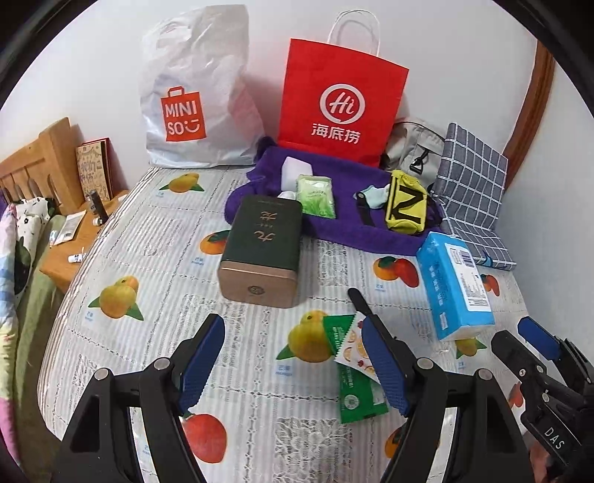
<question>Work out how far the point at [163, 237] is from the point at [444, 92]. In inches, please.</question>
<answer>27.6 inches</answer>
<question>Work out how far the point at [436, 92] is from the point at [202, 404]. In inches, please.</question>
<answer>29.3 inches</answer>
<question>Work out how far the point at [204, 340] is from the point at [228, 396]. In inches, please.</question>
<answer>5.5 inches</answer>
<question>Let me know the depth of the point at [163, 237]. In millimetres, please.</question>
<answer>291 millimetres</answer>
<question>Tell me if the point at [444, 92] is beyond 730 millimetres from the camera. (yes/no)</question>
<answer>No</answer>
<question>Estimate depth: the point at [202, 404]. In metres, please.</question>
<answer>0.174 metres</answer>
